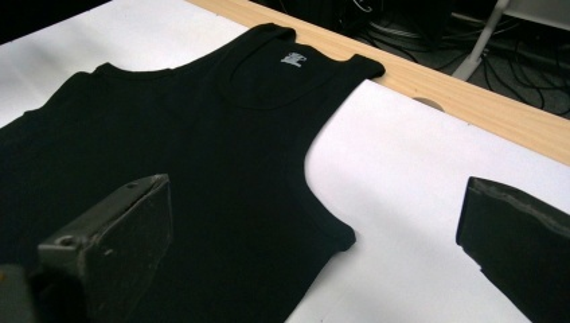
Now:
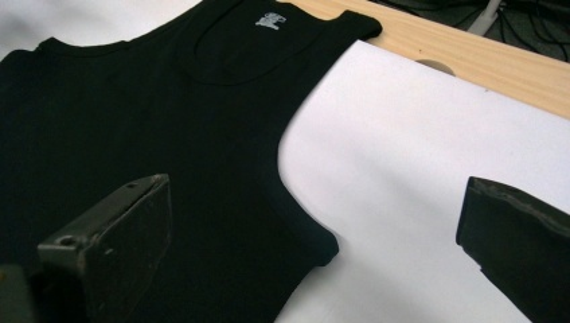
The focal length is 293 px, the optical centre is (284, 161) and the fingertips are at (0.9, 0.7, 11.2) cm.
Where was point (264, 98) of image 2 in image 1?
[291, 122]
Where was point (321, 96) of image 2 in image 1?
[338, 122]
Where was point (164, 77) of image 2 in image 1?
[206, 100]
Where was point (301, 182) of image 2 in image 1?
[323, 188]
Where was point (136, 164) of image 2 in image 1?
[186, 170]
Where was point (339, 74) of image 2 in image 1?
[352, 105]
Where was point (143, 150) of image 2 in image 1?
[191, 158]
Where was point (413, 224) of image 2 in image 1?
[415, 224]
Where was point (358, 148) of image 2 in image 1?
[368, 164]
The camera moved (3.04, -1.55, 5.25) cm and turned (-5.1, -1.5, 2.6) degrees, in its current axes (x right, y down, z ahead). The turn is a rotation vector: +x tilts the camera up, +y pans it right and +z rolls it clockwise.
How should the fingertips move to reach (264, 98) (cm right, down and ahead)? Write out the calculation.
In image 1: (291, 122)
Lens distortion: small
With the camera's turn undone = (291, 122) rotated by (5.1, 1.5, -2.6) degrees = (296, 95)
Shift in x = 296 - 264 = 32 px
Pixels from centre = 296 - 284 = 12 px
Depth = (focal length * move right - pixels from centre * move ahead) / shift = (293 * 3.04 - 12 * 5.25) / 32 = (890.72 - 63) / 32 = 827.72 / 32 = 25.9 cm
Right of the camera = (x - centre x) * depth / focal length = (264 - 284) * 25.9 / 293 = -1.8 cm
Down from the camera = (y - centre y) * depth / focal length = (98 - 161) * 25.9 / 293 = -5.6 cm
From the fingertips = (right, down, depth) - fingertips = (-1.8, -5.6, 25.9) - (0.9, 0.7, 11.2) = (-2.7, -6.3, 14.7) cm
Between the fingers? no
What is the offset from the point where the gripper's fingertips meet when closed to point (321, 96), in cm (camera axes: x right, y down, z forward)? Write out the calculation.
In image 1: (338, 122)
Lens distortion: small
With the camera's turn undone = (338, 122) rotated by (5.1, 1.5, -2.6) degrees = (344, 92)
Shift in x = 344 - 321 = 23 px
Pixels from centre = 344 - 284 = 60 px
Depth = (focal length * move right - pixels from centre * move ahead) / shift = (293 * 3.04 - 60 * 5.25) / 23 = (890.72 - 315) / 23 = 575.72 / 23 = 25.0 cm
Right of the camera = (x - centre x) * depth / focal length = (321 - 284) * 25.0 / 293 = 3.2 cm
Down from the camera = (y - centre y) * depth / focal length = (96 - 161) * 25.0 / 293 = -5.5 cm
From the fingertips = (right, down, depth) - fingertips = (3.2, -5.5, 25.0) - (0.9, 0.7, 11.2) = (2.3, -6.2, 13.8) cm
Between the fingers? no
